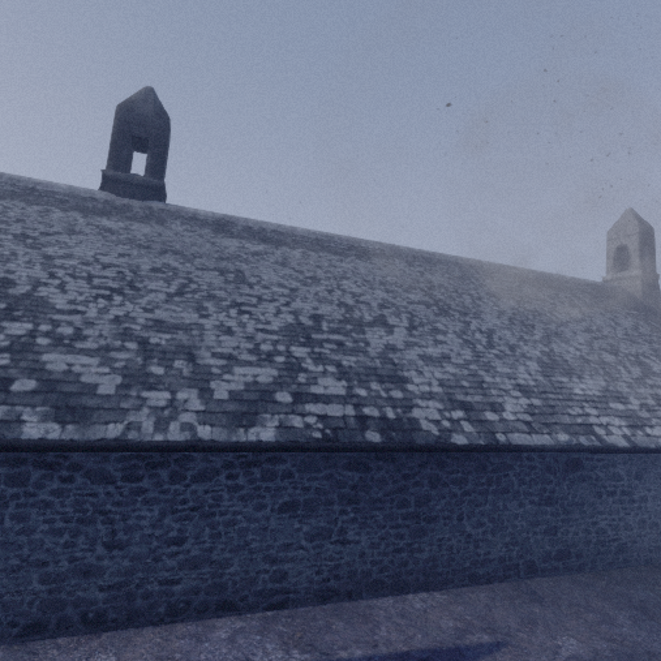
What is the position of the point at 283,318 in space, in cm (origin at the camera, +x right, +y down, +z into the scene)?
(-121, -33, 1067)

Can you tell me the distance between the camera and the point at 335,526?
820cm

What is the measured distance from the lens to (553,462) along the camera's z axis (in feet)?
33.2

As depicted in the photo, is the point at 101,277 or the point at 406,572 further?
the point at 101,277

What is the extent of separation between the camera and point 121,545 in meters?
6.93

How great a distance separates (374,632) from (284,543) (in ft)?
6.69

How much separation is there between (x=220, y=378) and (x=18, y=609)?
4448 millimetres

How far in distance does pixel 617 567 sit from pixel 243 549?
9.24 metres

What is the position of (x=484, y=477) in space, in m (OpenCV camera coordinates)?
(3.36, 3.19, 9.42)

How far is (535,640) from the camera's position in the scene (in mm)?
7542

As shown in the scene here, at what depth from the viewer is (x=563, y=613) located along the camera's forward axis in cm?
845

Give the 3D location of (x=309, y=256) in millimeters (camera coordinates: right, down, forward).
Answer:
(-714, -2542, 13940)

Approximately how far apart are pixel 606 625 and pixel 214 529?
24.4 ft

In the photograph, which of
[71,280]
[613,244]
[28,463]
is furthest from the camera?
[613,244]

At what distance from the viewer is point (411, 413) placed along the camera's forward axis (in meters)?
9.31

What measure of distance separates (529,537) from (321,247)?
10.3m

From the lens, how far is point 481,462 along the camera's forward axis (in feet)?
30.9

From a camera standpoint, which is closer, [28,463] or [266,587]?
[28,463]

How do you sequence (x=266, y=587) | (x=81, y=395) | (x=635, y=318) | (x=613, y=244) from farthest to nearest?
(x=613, y=244) > (x=635, y=318) > (x=266, y=587) > (x=81, y=395)

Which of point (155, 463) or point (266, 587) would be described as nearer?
point (155, 463)

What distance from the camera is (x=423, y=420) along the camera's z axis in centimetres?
928

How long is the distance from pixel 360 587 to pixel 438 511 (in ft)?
6.97

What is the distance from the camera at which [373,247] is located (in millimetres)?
15759
